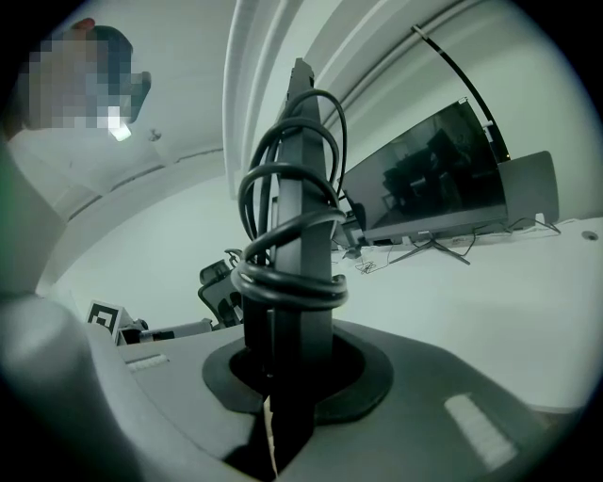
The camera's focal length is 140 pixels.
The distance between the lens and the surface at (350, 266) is 78.3 cm.
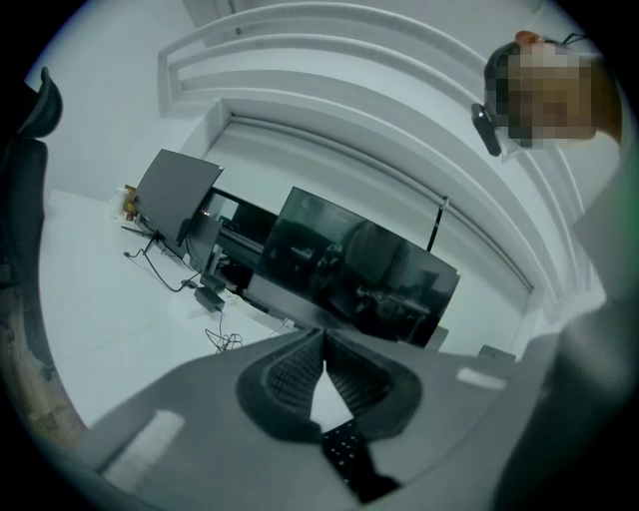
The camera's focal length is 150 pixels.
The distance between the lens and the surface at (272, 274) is 42.1 cm.
